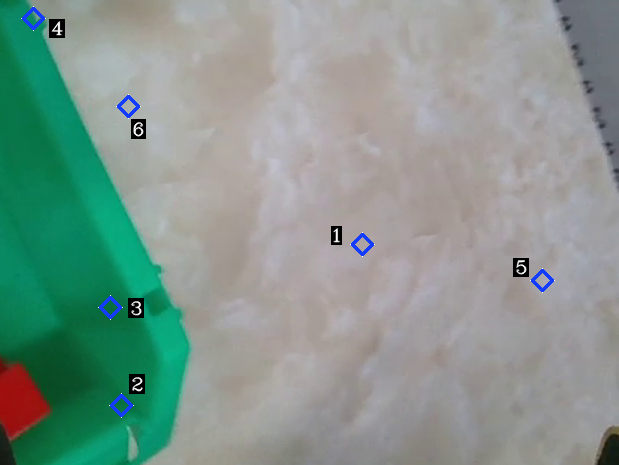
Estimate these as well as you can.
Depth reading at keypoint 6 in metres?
0.247 metres

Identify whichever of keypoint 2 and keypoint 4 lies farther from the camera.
keypoint 2

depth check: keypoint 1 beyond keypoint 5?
no

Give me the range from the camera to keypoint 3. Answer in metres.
0.176 metres

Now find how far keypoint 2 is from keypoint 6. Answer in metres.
0.123 metres

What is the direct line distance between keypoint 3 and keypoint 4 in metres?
0.083 metres

